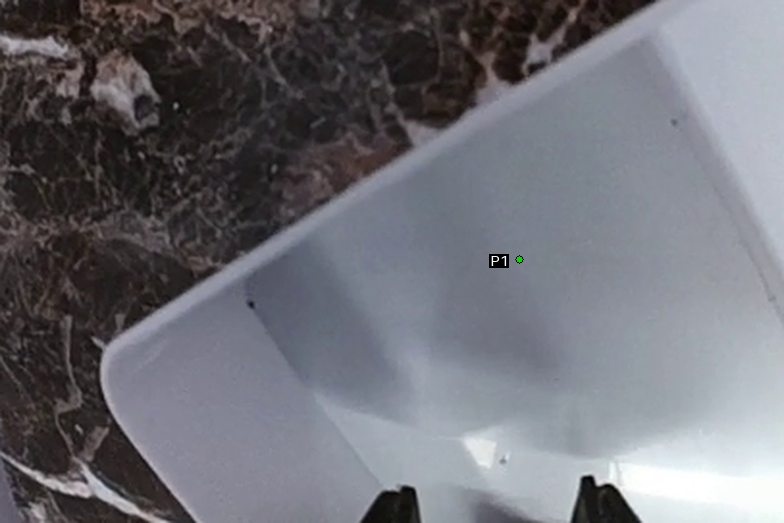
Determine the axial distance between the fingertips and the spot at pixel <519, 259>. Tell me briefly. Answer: Approximately 2.1 centimeters.
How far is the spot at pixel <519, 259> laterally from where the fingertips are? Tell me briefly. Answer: Probably 0.3 centimeters right.
